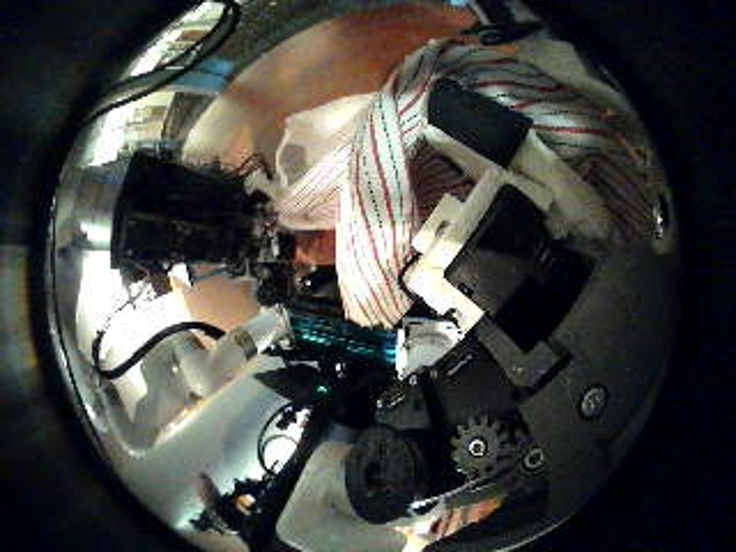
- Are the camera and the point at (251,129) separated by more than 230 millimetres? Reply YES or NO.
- YES.
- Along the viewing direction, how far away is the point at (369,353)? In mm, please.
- 414 millimetres.
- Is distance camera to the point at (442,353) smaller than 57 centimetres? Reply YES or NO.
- YES.
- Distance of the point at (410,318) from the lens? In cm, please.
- 33.8 centimetres.
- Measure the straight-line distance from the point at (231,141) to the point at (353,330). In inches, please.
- 24.9 inches.
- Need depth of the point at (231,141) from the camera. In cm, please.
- 33.9 centimetres.
